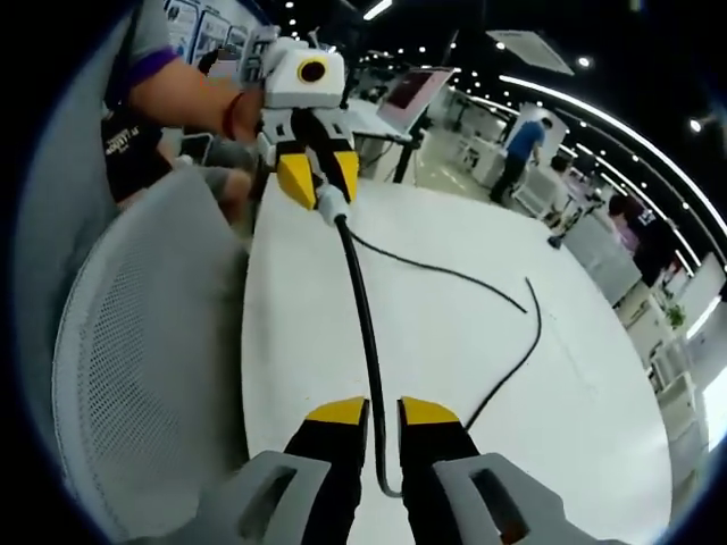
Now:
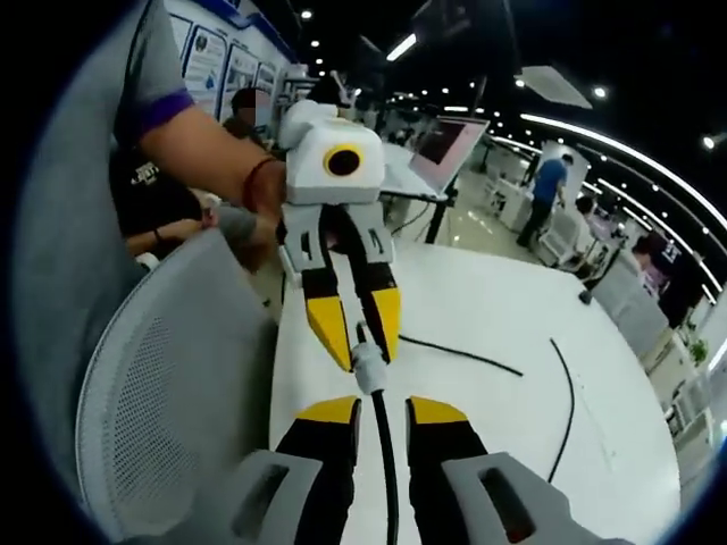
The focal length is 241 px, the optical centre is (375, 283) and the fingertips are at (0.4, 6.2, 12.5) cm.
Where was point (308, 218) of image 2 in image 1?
[282, 116]
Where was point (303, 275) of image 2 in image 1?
[278, 146]
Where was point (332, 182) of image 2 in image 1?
[302, 87]
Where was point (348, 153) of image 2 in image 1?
[316, 65]
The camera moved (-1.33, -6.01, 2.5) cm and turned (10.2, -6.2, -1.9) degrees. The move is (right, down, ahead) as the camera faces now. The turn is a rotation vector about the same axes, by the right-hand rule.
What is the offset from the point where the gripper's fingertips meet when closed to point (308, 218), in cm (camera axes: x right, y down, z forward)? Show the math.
Match in image 1: (282, 116)
Lens distortion: too large to triangulate
Depth ≈ 18.0 cm
Right of the camera ≈ -5.2 cm
Down from the camera ≈ -5.1 cm
Offset = (right, down, depth) - fingertips = (-5.2, -5.1, 18.0) - (0.4, 6.2, 12.5) = (-5.6, -11.3, 5.5) cm
Between the fingers? no
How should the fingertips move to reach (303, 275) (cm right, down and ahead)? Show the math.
Match in image 1: (278, 146)
Lens distortion: too large to triangulate
Depth ≈ 16.2 cm
Right of the camera = (x - centre x) · depth / focal length = (303 - 375) · 16.2 / 241 = -4.8 cm
Down from the camera = (y - centre y) · depth / focal length = (275 - 283) · 16.2 / 241 = -0.5 cm
Offset = (right, down, depth) - fingertips = (-4.8, -0.5, 16.2) - (0.4, 6.2, 12.5) = (-5.2, -6.7, 3.7) cm
Between the fingers? no
